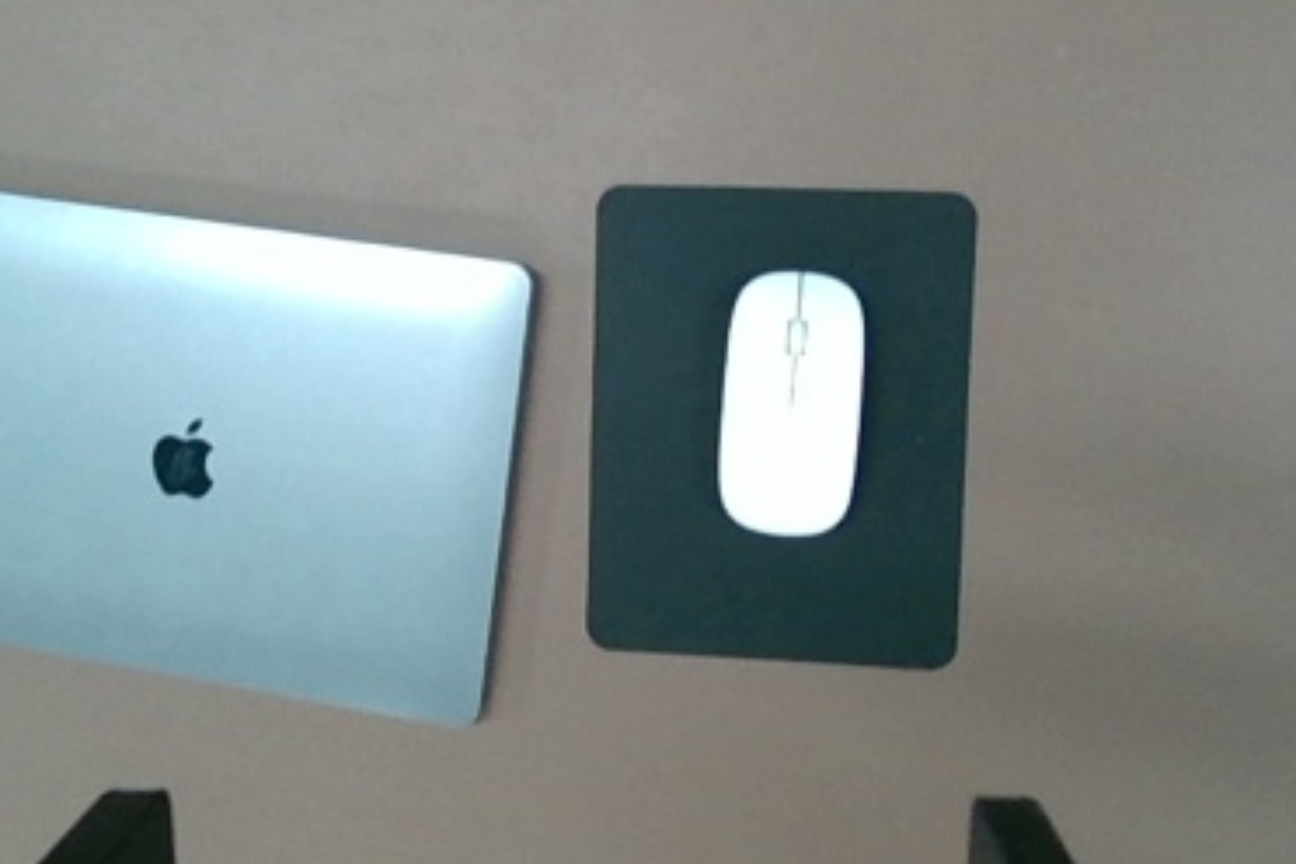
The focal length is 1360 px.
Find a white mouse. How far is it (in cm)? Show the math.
Position in the image: (796, 322)
Edge pixels: (782, 536), (801, 271)
Span in the image = √((801 − 782)² + (536 − 271)²) = 266 px
Physical span ≈ 11.4 cm
Distance = focal length × physical span / span in the image = 1360 × 11.4 / 266 = 58.3 cm
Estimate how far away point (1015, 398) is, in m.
0.585
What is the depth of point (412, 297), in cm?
60.2
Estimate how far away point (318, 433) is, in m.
0.612
